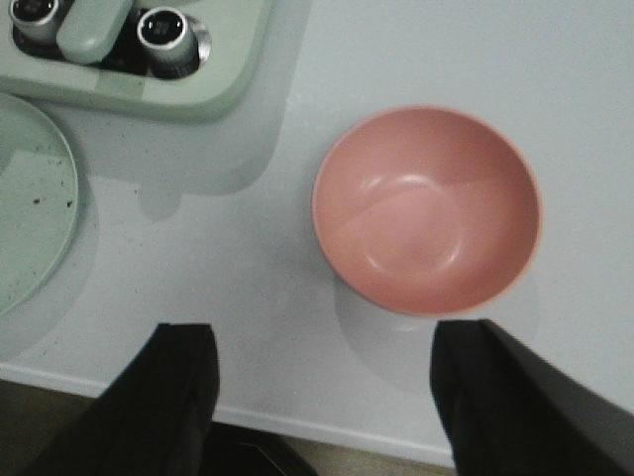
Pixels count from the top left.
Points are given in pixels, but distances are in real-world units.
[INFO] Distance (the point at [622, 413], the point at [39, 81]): 35.7cm.
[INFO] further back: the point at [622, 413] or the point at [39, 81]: The point at [39, 81].
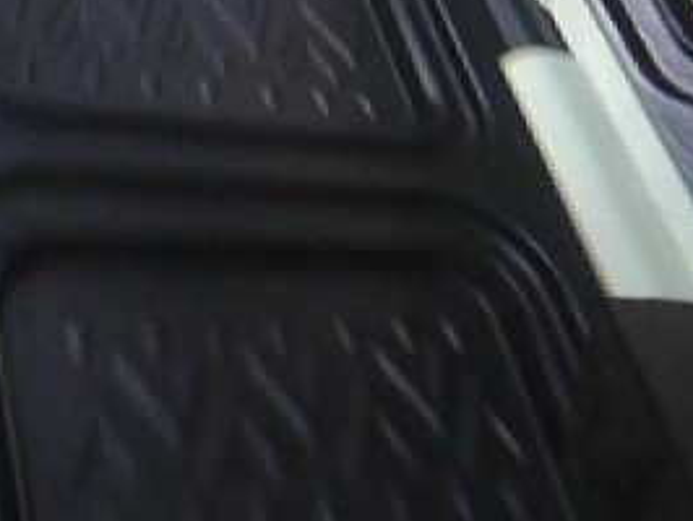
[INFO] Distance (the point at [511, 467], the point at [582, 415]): 11.5cm.
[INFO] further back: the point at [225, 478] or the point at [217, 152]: The point at [217, 152].
